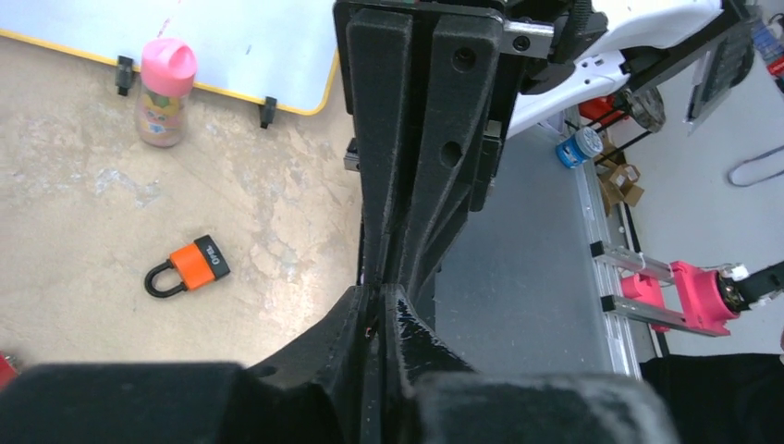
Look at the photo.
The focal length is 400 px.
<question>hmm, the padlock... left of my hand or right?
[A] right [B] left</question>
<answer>B</answer>
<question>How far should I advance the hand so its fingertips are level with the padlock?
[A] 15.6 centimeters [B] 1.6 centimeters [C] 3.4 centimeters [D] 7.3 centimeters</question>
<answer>A</answer>
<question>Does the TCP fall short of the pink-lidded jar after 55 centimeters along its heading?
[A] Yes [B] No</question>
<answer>B</answer>
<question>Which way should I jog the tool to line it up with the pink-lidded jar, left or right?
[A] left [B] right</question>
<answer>A</answer>
